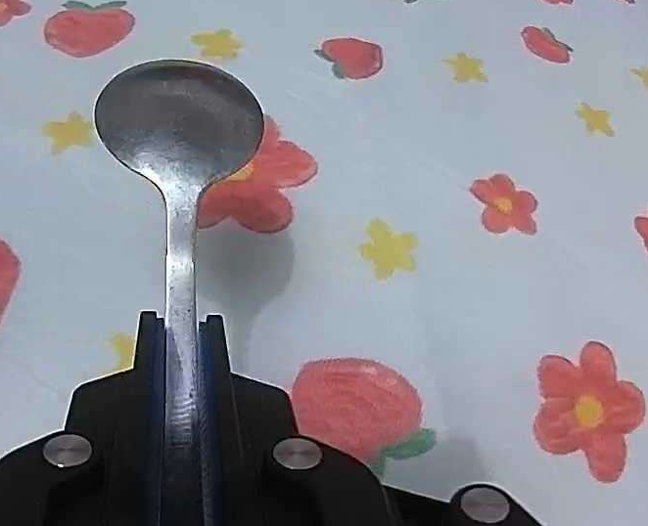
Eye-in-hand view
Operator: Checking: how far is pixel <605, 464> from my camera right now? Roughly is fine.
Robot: ~21 centimeters.
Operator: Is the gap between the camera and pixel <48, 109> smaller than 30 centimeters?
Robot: Yep.
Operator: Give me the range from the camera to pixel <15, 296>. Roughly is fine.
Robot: ~20 centimeters.
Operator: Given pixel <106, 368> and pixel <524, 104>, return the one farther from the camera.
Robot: Pixel <524, 104>.
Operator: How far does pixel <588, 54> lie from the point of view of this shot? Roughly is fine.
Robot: ~35 centimeters.
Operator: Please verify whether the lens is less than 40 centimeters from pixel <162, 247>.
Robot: Yep.
